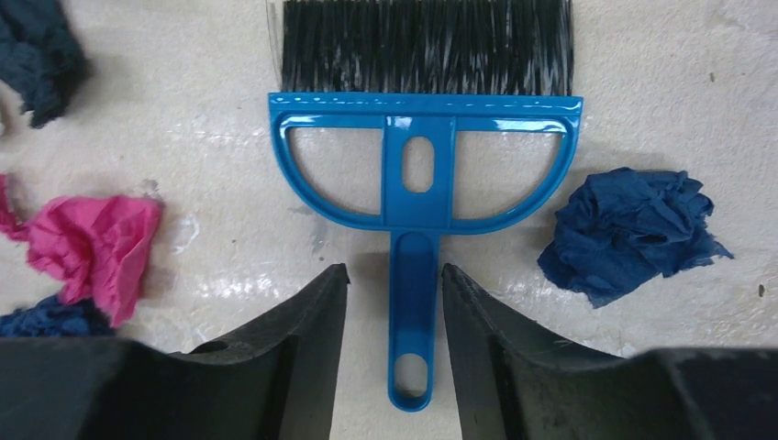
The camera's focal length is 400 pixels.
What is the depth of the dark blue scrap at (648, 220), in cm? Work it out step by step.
Actual span ≈ 5.7 cm
Opposite edges: (538, 262), (709, 198)
Span in the image = √((709 - 538)² + (262 - 198)²) = 183 px
Depth = focal length · actual span / span in the image = 400 · 5.7 / 183 = 12.5 cm
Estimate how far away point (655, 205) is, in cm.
12.0
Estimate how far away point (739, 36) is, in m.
0.126
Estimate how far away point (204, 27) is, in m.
0.146
